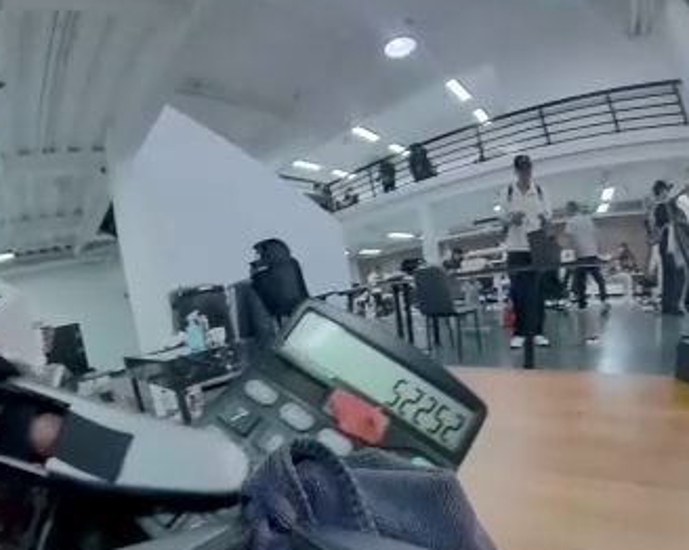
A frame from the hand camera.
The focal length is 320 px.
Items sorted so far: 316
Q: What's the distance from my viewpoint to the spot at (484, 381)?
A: 28.6 inches.
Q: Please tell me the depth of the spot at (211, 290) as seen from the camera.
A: 117.1 inches.
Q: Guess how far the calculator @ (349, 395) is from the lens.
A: 5.9 inches.
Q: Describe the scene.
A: A calculator is tilted up close to the camera, with a dark blue-grey cloth in front of it and a light wooden surface to the right. Behind is a large indoor workspace with chairs, tables and several people. A railed upper level runs along the back under bright ceiling lights.
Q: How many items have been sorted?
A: 316 items
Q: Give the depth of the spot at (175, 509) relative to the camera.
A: 3.2 inches.
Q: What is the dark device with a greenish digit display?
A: Calculator
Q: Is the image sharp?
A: No, it's somewhat blurry
